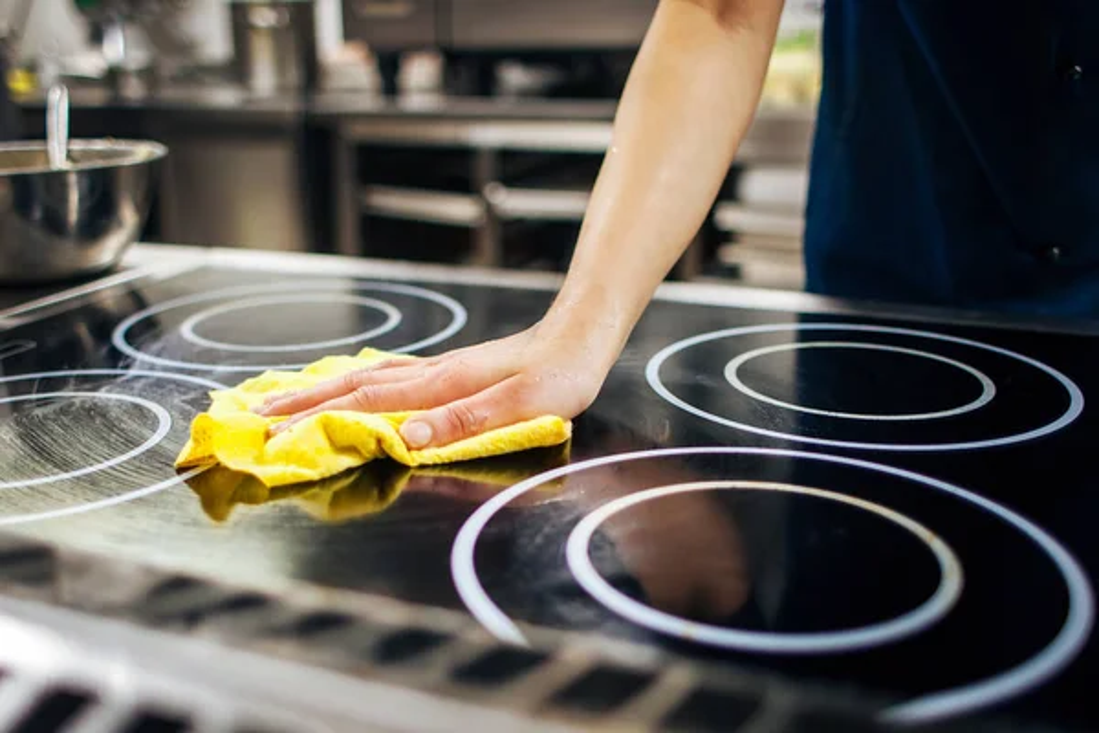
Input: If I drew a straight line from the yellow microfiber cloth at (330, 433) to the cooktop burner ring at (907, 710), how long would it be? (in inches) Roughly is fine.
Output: 13 in
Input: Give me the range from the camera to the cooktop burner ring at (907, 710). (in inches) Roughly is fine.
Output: 23 in
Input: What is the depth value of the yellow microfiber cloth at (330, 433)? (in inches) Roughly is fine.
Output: 31 in
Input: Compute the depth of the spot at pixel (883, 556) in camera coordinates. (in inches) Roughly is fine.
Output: 27 in
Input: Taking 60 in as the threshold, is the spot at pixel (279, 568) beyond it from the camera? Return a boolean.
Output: false
